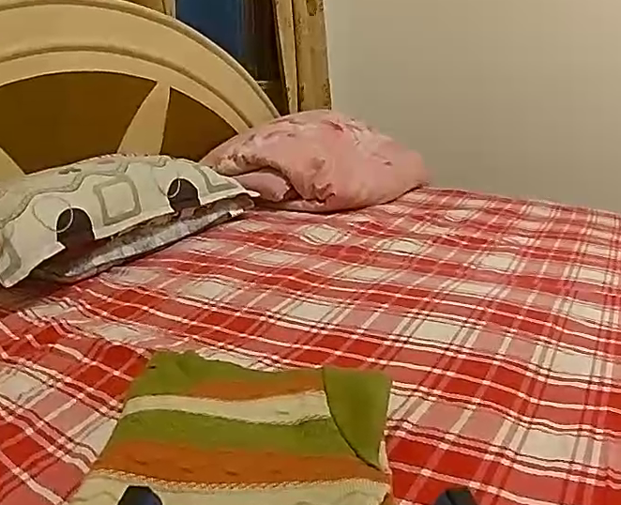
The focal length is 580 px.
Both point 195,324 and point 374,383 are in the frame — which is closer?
point 374,383

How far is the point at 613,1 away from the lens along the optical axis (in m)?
1.804

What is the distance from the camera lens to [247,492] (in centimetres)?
32.2

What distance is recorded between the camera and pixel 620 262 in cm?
91.4

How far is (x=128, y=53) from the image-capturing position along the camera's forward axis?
1281 mm

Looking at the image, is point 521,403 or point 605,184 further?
point 605,184

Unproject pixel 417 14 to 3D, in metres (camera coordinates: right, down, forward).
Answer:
(0.407, -0.919, 2.050)

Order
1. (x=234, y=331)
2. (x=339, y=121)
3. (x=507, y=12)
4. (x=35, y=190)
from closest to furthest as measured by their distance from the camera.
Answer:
(x=234, y=331) < (x=35, y=190) < (x=339, y=121) < (x=507, y=12)

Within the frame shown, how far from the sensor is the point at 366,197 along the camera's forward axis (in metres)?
1.309

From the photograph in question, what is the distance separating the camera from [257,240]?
3.311 ft

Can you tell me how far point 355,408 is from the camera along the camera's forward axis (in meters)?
0.411

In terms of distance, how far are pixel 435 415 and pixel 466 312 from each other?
0.231 metres

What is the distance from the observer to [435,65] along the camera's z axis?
6.778 feet

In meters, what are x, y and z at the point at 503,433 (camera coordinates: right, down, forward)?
(0.164, 0.148, 0.450)

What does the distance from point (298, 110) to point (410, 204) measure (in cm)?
67.3

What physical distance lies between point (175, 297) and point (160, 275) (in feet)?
0.318

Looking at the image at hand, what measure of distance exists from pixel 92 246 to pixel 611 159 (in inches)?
72.81

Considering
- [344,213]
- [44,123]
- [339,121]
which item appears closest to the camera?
[44,123]

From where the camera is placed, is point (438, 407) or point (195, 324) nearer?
point (438, 407)

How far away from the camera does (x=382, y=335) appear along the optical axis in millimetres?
638

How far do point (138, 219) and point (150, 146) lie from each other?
506 mm

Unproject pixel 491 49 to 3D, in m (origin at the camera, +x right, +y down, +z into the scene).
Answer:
(0.667, -0.776, 1.995)

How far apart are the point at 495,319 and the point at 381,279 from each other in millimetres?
195
